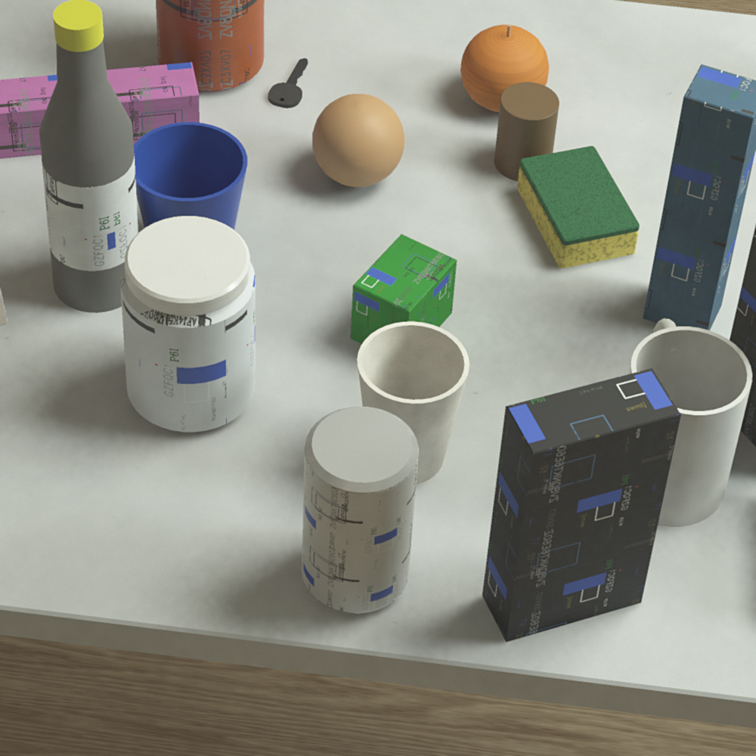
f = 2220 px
If you measured from the camera, would the surface at <376, 574> or the ball at pixel <358, 140> be closer?
Answer:
That's the surface at <376, 574>.
What's the depth to the sponge at pixel <577, 206>?
Answer:
Depth: 5.1 ft.
Between the bottle at pixel <87, 166> and the sponge at pixel <577, 206>, what's the distance?
Answer:
Approximately 1.2 ft.
Can you measure the ball at pixel <358, 140> to the box at pixel <403, 289>?
Answer:
Looks like 0.5 ft.
Tell me the distance from the camera to the box at pixel <403, 289>.
Answer:
Depth: 4.8 ft.
The surface at <376, 574> and the surface at <383, 106>: distance?
Answer:
1.3 ft or so.
Distance, the surface at <139, 106> to the surface at <549, 162>?
Answer:
Best guess: 1.0 ft.
